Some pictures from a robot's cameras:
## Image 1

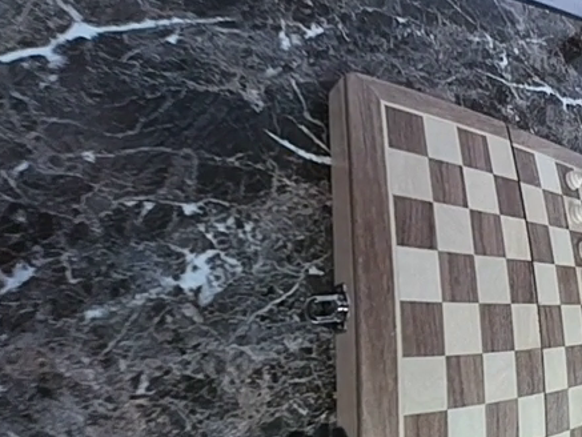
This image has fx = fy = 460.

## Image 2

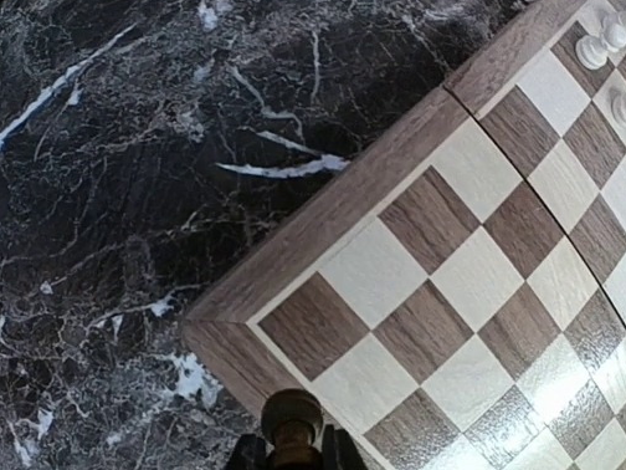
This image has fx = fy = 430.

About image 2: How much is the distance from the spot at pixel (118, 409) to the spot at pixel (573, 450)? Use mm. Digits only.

217

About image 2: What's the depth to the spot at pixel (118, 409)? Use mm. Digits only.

177

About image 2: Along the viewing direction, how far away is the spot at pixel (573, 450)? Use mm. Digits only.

159

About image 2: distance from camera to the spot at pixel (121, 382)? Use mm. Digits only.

178

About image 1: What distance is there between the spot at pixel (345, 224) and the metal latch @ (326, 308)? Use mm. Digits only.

47

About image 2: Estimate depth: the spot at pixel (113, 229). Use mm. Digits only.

180

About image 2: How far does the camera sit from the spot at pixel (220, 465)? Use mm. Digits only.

178

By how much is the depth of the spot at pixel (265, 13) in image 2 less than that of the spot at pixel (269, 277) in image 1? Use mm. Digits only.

55

